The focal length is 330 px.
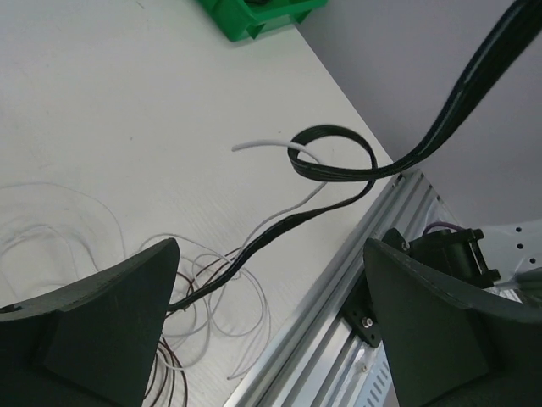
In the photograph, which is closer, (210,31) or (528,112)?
(210,31)

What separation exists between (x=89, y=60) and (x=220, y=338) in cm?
31.9

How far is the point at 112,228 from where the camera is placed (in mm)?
300

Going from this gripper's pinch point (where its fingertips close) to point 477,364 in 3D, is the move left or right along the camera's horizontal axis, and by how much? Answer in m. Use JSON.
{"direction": "right", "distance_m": 0.043}

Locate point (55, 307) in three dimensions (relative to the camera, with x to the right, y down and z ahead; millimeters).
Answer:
(-50, 22, 75)

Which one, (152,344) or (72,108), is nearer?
(152,344)

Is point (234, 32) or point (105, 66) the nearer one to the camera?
point (105, 66)

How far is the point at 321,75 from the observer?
608mm

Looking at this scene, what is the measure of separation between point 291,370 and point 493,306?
0.319 metres

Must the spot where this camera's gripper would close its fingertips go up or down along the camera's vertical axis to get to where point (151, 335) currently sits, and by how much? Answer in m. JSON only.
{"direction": "down", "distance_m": 0.028}

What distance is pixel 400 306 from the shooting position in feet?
0.349

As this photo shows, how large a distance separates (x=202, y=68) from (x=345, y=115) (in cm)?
28.0

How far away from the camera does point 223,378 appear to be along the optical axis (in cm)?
30.9

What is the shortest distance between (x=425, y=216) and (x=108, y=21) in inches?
23.36

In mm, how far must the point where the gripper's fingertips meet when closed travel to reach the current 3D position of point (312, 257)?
289

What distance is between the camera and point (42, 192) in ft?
0.913

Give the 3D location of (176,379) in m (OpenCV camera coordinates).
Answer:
(-0.084, 0.148, 0.286)

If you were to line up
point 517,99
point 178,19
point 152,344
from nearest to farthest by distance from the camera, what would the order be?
point 152,344 → point 178,19 → point 517,99

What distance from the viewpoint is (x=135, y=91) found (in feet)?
1.207

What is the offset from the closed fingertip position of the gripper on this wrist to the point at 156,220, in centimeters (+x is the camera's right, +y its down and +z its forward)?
(-11.3, -0.5, 17.8)

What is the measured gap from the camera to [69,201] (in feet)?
0.944

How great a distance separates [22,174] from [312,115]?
15.91 inches

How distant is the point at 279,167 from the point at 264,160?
0.081 ft

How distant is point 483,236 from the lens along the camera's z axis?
36.9 cm

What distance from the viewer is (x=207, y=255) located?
0.346 meters

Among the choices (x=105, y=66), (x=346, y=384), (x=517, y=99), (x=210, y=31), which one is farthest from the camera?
(x=517, y=99)

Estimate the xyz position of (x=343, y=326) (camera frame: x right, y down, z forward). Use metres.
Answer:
(0.089, 0.147, 0.417)
